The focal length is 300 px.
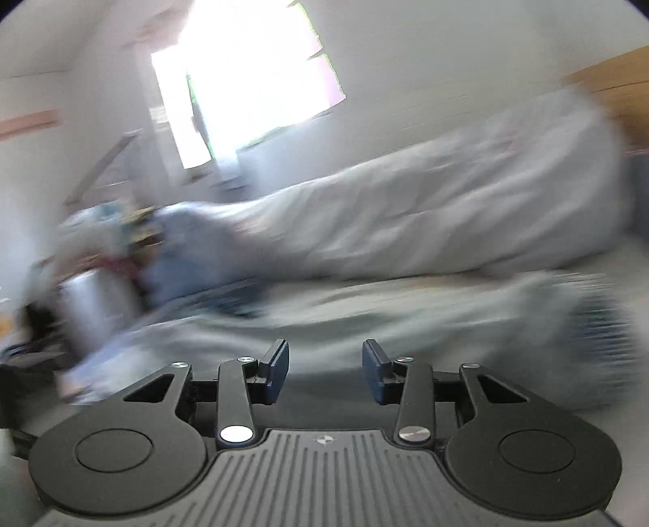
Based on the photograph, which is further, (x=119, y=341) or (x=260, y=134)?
(x=260, y=134)

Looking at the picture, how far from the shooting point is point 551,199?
1.258 ft

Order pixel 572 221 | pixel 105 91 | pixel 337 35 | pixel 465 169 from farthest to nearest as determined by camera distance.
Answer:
pixel 105 91, pixel 337 35, pixel 465 169, pixel 572 221

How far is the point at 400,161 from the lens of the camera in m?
0.81

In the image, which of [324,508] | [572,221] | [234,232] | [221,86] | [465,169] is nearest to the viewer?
[324,508]

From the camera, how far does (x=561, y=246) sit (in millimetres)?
362

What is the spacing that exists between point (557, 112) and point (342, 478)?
2.731 feet

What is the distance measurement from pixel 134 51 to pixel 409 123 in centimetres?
185.7

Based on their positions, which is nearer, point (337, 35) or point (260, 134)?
point (337, 35)

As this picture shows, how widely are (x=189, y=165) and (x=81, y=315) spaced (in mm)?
1047

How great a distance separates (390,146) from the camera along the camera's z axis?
115.6 cm

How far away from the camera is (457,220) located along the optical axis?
497mm

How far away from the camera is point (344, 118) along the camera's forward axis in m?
1.18

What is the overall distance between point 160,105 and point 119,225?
82.6 cm

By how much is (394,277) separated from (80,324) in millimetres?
1383

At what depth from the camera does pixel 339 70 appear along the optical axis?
3.576 ft

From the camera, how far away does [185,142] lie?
1.54 m

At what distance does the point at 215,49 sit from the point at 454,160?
1459 millimetres

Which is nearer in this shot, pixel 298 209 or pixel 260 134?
pixel 298 209

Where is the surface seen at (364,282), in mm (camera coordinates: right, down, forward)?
(83, 16, 631)

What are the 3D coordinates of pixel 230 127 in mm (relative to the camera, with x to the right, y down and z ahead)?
(-462, -728, 1321)

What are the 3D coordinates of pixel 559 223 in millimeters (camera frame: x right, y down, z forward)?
(364, -78, 360)

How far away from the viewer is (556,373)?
17.2 centimetres
